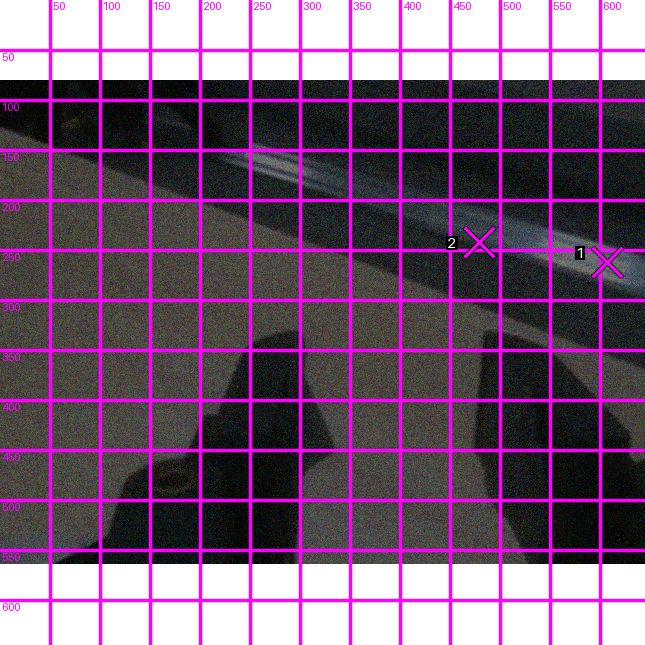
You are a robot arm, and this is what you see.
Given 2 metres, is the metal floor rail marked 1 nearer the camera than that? yes
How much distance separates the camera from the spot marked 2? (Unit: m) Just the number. 1.18
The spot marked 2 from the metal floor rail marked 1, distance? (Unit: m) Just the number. 0.24
